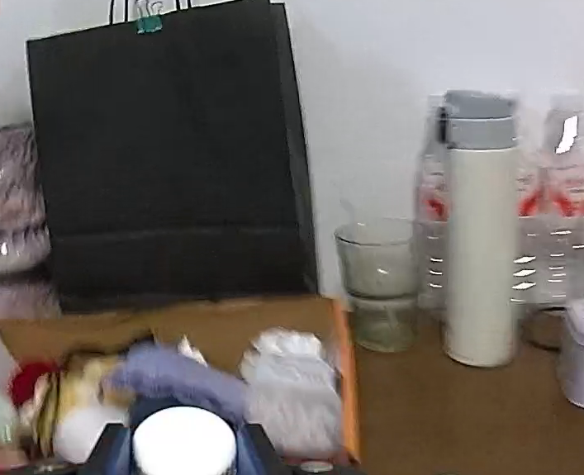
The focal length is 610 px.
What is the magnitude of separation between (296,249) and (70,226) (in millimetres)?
221

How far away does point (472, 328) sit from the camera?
1.681ft

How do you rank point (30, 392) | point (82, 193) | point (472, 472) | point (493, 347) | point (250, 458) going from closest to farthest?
point (250, 458)
point (472, 472)
point (30, 392)
point (493, 347)
point (82, 193)

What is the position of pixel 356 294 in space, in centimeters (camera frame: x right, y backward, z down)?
(5.9, -56.1, 5.1)

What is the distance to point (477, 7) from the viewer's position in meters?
0.567

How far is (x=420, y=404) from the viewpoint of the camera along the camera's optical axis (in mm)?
473

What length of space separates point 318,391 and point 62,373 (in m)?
0.186

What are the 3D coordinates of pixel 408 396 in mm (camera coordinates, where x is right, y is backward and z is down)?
(98, -488, 127)

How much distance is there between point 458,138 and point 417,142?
0.148m

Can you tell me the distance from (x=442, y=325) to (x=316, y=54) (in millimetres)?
297

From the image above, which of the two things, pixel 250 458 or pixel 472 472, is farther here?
pixel 472 472

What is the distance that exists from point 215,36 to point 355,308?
0.896 ft

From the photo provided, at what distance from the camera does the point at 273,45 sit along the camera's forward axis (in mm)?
494

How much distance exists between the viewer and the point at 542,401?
45.7 centimetres

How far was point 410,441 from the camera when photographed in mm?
428

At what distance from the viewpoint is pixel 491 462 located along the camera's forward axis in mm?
392

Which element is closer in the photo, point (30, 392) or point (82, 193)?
point (30, 392)

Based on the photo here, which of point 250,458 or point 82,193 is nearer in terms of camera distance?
point 250,458

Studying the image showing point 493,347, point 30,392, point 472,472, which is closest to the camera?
point 472,472

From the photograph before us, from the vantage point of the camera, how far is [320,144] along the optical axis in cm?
62.9

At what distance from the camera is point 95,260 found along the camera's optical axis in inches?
22.68

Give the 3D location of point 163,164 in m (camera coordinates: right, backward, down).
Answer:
(-0.115, -0.545, -0.066)

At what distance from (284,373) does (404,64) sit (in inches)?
13.48
